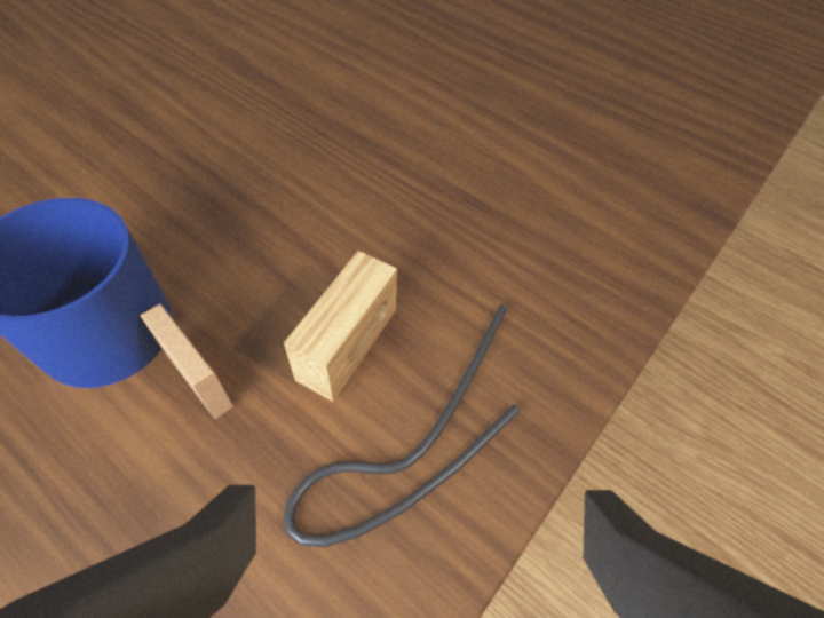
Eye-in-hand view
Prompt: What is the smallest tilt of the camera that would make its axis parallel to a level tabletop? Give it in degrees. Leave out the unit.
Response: 56

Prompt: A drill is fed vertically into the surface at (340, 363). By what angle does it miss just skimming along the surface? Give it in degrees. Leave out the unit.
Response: 0

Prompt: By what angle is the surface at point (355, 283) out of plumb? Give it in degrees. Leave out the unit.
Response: 90

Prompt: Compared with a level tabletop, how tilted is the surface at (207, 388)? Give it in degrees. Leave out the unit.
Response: 90

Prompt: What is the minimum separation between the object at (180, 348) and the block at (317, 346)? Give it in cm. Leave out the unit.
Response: 4.1

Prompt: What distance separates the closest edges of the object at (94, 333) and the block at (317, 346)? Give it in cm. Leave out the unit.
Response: 9.2

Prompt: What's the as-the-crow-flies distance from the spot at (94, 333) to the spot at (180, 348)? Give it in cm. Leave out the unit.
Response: 4.7

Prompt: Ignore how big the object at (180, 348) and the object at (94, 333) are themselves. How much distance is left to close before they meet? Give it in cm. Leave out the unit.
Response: 0.4

